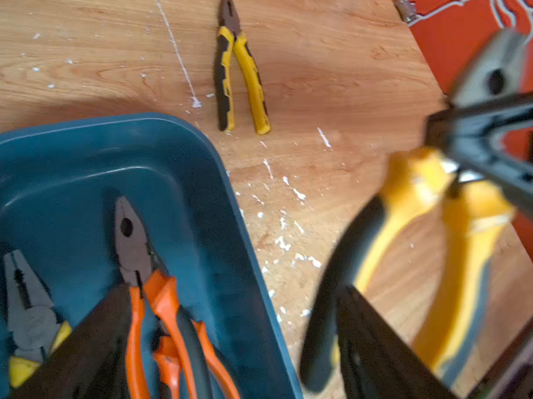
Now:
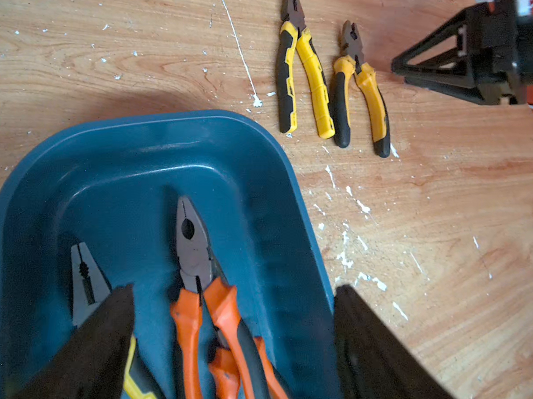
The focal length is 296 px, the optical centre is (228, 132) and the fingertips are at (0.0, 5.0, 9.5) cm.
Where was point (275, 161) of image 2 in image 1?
[207, 157]
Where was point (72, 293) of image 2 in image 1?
[6, 300]
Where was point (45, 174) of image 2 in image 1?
out of view
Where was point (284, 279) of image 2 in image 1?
[222, 265]
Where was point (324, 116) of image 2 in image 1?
[259, 114]
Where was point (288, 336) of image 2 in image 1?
[228, 317]
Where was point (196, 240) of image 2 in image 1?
[135, 237]
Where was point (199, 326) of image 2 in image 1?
[140, 317]
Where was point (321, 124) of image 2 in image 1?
[258, 121]
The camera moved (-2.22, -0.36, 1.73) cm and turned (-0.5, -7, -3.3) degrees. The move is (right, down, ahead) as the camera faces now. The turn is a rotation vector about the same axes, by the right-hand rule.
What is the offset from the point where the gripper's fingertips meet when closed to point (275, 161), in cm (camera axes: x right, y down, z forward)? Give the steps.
In image 1: (207, 157)
Lens distortion: small
With the camera's turn undone = (207, 157) rotated by (0.5, 7, 3.3) degrees = (242, 154)
Shift in x = 242 − 275 = -33 px
Pixels from centre = 242 − 228 = 14 px
Depth = (focal length × move right − pixels from centre × move ahead) / shift = (296 × (-2.22) − 14 × 1.73) / (-33) = (-657.12 − 24.22) / (-33) = -681.34 / (-33) = 20.6 cm
Right of the camera = (x − centre x) × depth / focal length = (275 − 228) × 20.6 / 296 = 3.3 cm
Down from the camera = (y − centre y) × depth / focal length = (161 − 132) × 20.6 / 296 = 2.0 cm
Offset = (right, down, depth) − fingertips = (3.3, 2.0, 20.6) − (0.0, 5.0, 9.5) = (3.3, -3.0, 11.1) cm
Is that point where the fingertips would close? no
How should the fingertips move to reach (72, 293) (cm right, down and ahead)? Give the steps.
In image 1: (6, 300)
Lens distortion: small
With the camera's turn undone = (6, 300) rotated by (0.5, 7, 3.3) degrees = (51, 273)
Shift in x = 51 − 72 = -21 px
Pixels from centre = 51 − 228 = -177 px
Depth = (focal length × move right − pixels from centre × move ahead) / shift = (296 × (-2.22) − (-177) × 1.73) / (-21) = (-657.12 − (-306.21)) / (-21) = -350.91 / (-21) = 16.7 cm
Right of the camera ≈ -8.8 cm
Down from the camera ≈ 8.6 cm
Offset = (right, down, depth) − fingertips = (-8.8, 8.6, 16.7) − (0.0, 5.0, 9.5) = (-8.8, 3.6, 7.2) cm
Is that point where the fingertips would close? no
